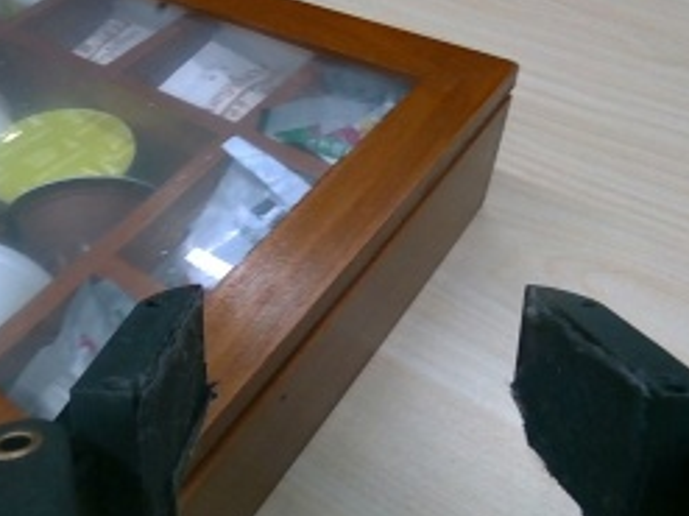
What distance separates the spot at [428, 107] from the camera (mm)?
190 mm
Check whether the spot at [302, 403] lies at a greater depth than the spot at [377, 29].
no
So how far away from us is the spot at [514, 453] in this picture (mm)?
184 mm
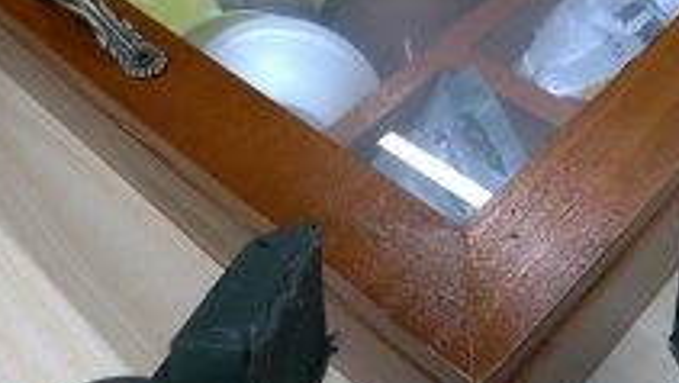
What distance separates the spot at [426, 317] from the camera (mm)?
116 mm
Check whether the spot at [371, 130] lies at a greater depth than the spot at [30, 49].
no
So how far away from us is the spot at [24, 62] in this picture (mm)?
215 mm
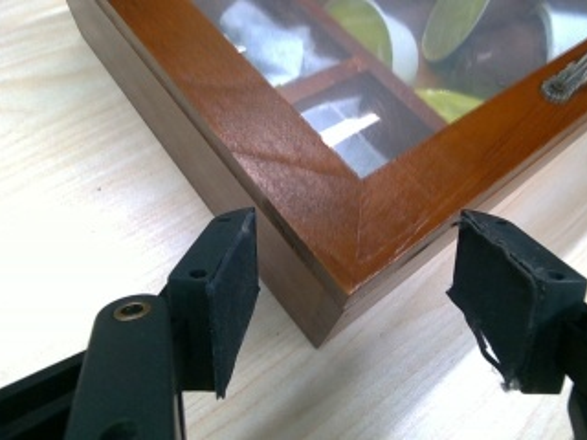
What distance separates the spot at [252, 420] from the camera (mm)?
129 mm
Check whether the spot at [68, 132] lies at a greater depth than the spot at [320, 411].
yes
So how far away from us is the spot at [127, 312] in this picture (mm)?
70 mm
